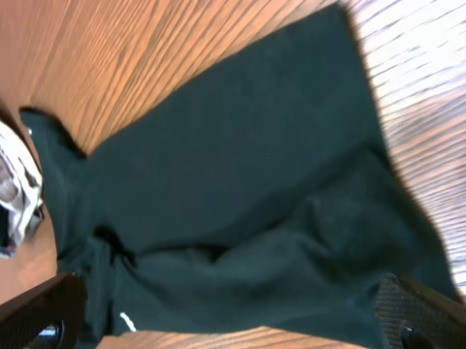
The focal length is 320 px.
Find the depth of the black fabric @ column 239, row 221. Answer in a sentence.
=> The black fabric @ column 239, row 221 is at a depth of 29.4cm.
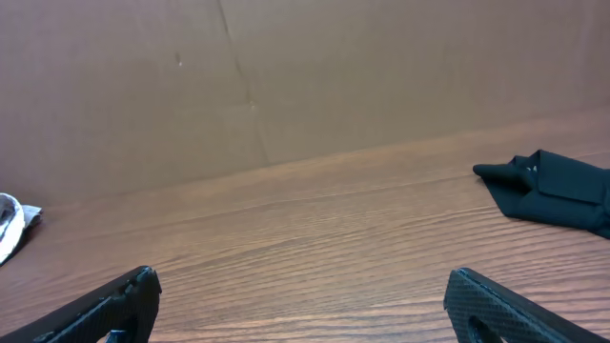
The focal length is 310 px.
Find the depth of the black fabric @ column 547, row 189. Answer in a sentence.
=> The black fabric is at a depth of 34.6cm.
